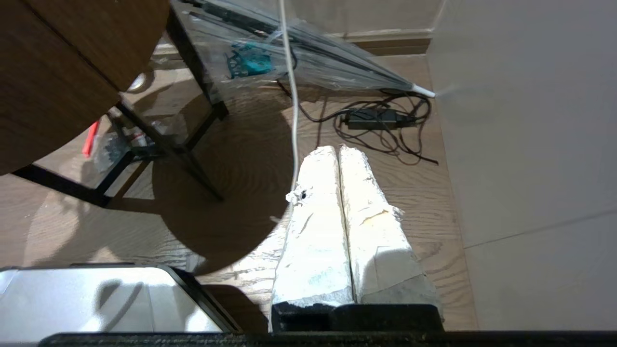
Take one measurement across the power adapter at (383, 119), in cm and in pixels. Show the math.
Real size ~ 17.6 cm
Opposite edges: (342, 119), (415, 119)
Apparent size = 415 - 342 = 73 px
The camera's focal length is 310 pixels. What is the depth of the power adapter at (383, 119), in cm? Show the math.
Depth = focal length * real size / apparent size = 310 * 17.6 / 73 = 74.7 cm
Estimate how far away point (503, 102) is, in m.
0.481
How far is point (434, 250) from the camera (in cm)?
63.6
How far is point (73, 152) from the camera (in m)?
0.853
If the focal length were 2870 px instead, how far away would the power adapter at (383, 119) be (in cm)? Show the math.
Depth = focal length * real size / apparent size = 2870 * 17.6 / 73 = 691.9 cm
